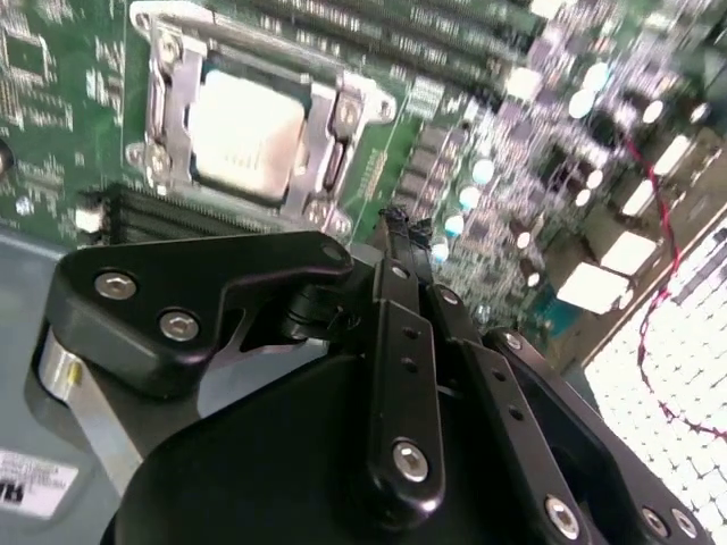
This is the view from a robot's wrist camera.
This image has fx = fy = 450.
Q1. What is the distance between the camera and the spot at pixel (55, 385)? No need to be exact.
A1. Around 3 inches.

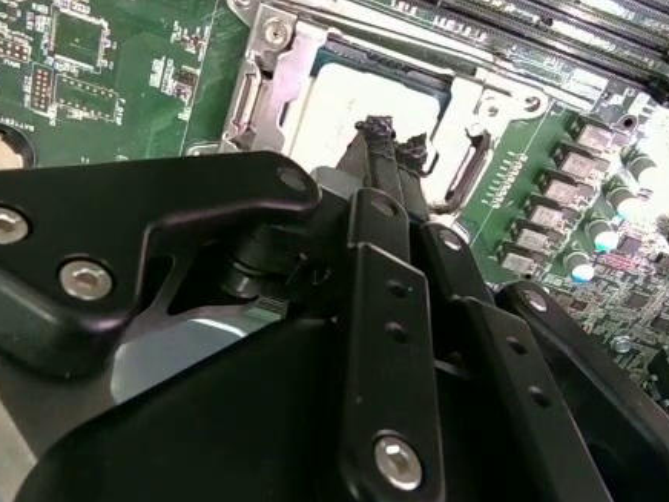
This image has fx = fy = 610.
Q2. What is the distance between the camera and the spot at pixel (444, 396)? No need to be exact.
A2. Around 3 inches.

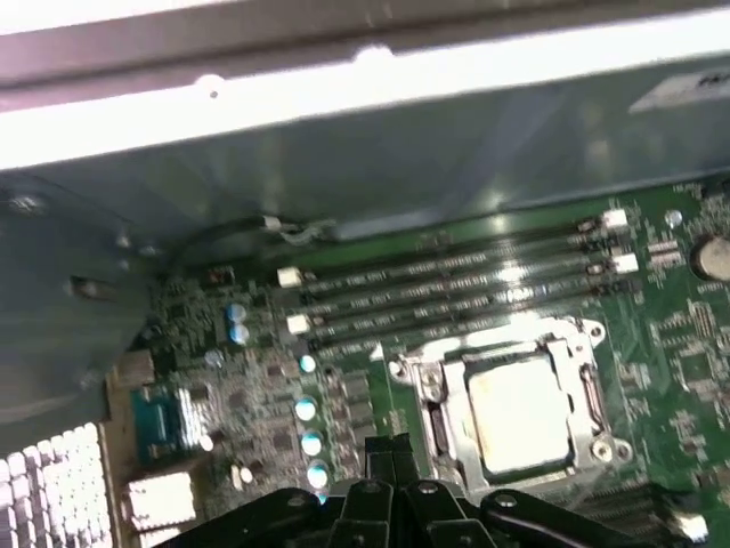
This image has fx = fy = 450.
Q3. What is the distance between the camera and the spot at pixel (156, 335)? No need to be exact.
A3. Around 8 inches.

